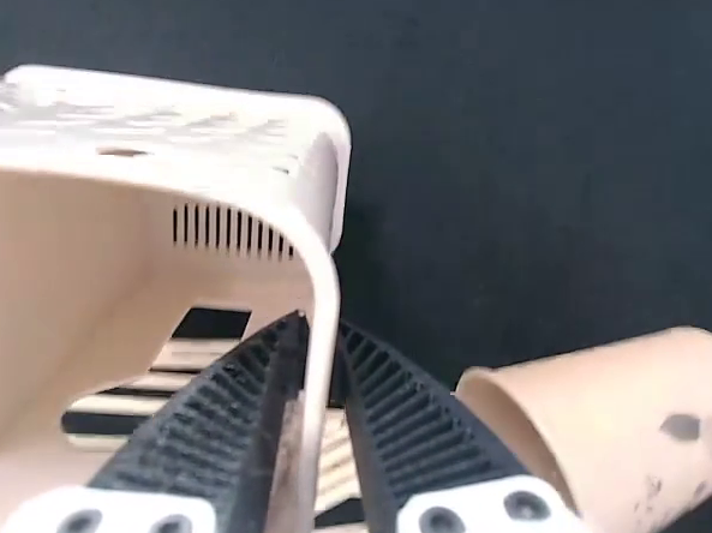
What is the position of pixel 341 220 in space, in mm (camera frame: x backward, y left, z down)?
(-243, 6, -21)

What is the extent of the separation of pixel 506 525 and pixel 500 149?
21.1 centimetres

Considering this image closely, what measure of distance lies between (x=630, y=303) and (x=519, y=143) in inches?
3.48

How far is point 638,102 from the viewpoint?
26.6cm

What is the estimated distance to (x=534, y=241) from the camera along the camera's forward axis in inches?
9.74

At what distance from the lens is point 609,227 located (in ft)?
0.82

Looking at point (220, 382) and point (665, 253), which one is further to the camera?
point (665, 253)

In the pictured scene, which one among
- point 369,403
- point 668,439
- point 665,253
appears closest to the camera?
point 369,403

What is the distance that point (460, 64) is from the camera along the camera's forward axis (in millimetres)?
272

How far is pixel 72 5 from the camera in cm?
28.6

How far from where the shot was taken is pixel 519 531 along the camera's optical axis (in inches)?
2.92

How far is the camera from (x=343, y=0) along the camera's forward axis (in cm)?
28.3

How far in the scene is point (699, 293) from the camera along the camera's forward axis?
0.24m

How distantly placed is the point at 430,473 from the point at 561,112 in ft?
0.74

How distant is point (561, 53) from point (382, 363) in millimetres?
226

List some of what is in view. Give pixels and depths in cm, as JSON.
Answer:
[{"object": "cup", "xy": [603, 415], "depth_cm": 14.9}]

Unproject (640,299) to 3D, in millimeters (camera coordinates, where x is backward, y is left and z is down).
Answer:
(-241, -125, 14)

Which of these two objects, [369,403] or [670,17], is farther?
[670,17]
